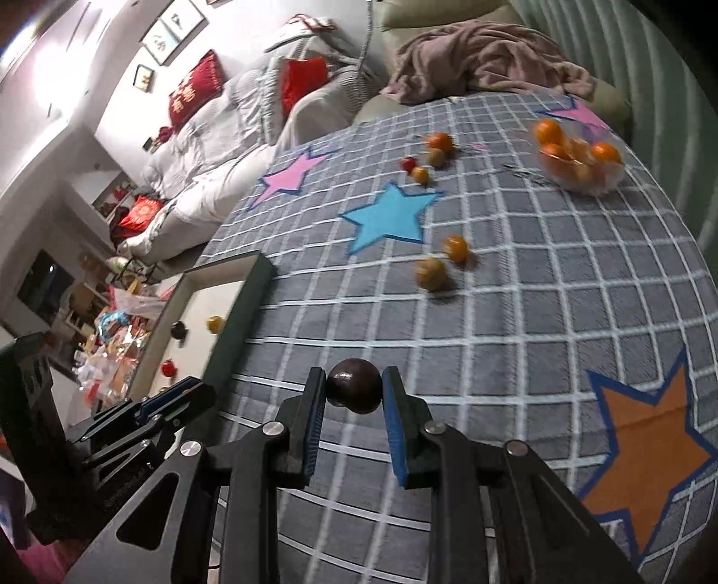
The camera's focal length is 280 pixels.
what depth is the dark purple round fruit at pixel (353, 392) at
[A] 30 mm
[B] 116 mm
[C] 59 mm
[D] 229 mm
[B] 116 mm

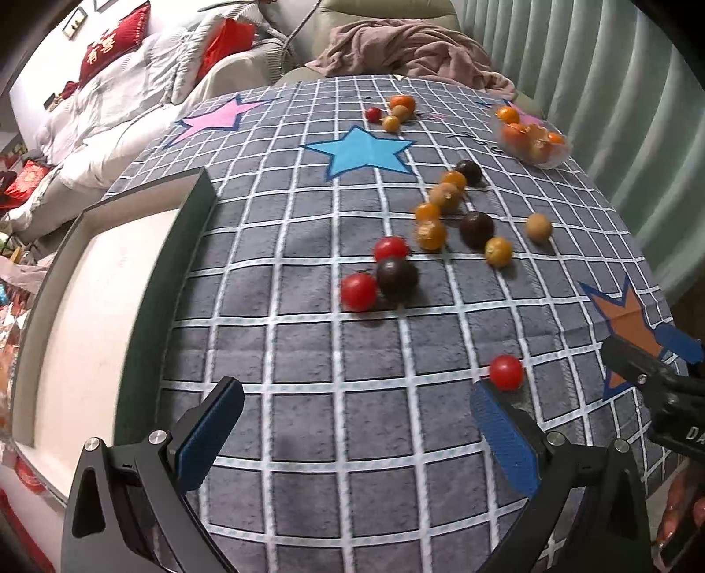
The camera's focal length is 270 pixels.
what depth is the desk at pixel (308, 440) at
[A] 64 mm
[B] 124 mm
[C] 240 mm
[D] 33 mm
[B] 124 mm

